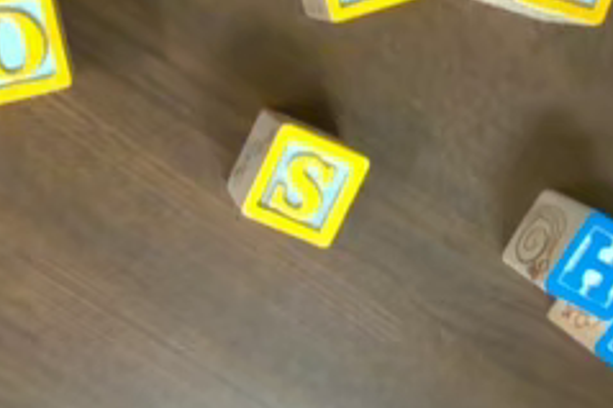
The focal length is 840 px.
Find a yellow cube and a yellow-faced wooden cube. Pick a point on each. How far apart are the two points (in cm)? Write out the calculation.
Yellow cube: pixel (3, 34), depth ≈ 22.9 cm
Yellow-faced wooden cube: pixel (301, 173), depth ≈ 25.0 cm
Difference in the image plane ≈ 9.2 cm
Depth difference = 25.0 - 22.9 = 2.1 cm
Total distance = √(difference in the image plane² + depth difference²) = √(9.2² + 2.1²) = 9.4 cm
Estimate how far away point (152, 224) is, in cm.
28.2
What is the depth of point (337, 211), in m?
0.26
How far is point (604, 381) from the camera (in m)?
0.32
